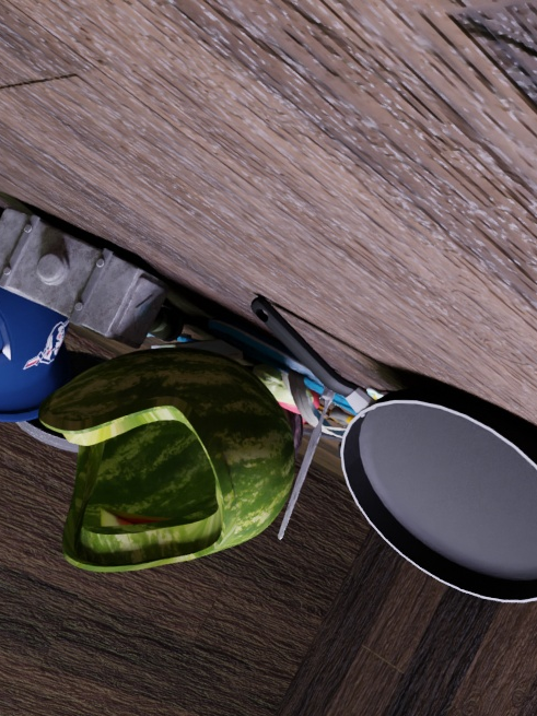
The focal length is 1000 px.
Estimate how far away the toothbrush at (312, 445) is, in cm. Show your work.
Edge pixels: (290, 372), (280, 539)
Physical size across the line of sight ≈ 17.0 cm
Size in the image = √((290 - 280)² + (539 - 372)²) = 167 px
Depth = focal length × physical size / size in the image = 1000 × 17.0 / 167 = 101.8 cm
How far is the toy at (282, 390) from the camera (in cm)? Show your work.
Edge pixels: (253, 368), (318, 408)
Physical size across the line of sight ≈ 9.2 cm
Size in the image = √((318 - 253)² + (408 - 368)²) = 76 px
Depth = focal length × physical size / size in the image = 1000 × 9.2 / 76 = 121.1 cm
